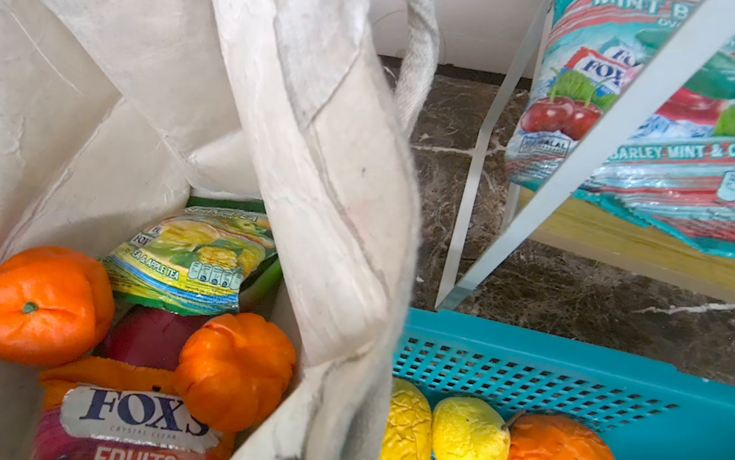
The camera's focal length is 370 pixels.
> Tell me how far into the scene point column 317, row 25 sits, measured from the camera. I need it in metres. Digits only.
0.090
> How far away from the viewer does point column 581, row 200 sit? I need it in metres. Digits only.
0.209
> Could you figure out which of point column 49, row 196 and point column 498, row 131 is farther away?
point column 498, row 131
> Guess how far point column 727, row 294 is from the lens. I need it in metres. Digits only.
0.207
